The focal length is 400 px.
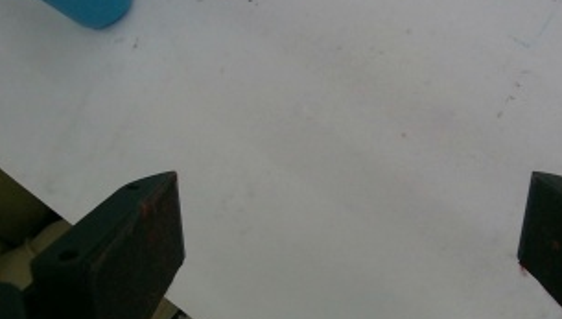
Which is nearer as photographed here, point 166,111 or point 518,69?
point 518,69

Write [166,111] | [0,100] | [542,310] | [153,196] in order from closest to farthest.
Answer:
1. [153,196]
2. [542,310]
3. [166,111]
4. [0,100]

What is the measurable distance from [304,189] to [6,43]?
24.5cm

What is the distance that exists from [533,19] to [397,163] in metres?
0.123

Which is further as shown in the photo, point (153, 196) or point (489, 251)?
point (489, 251)

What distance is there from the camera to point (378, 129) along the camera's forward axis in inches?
9.74

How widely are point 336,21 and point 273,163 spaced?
0.101 meters

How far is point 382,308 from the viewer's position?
23.4cm

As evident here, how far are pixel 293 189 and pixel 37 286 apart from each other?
19.5 cm

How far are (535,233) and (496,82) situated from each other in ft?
0.588

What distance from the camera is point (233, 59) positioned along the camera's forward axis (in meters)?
0.272

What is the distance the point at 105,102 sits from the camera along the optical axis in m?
0.287

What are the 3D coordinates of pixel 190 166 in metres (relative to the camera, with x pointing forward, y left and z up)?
(0.269, 0.059, -0.005)

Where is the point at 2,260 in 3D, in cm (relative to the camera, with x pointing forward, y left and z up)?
(42.6, 28.2, -10.4)

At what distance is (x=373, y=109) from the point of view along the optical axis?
25.0 cm

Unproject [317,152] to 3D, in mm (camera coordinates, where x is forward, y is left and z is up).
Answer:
(253, -24, 5)

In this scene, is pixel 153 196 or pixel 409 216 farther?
pixel 409 216

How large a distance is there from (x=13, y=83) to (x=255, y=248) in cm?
21.3

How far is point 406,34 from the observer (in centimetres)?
25.1

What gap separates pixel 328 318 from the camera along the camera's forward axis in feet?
0.787

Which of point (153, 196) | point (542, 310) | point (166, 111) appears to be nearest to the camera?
point (153, 196)

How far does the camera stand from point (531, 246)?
88 mm

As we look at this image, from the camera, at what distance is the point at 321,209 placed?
0.249 m
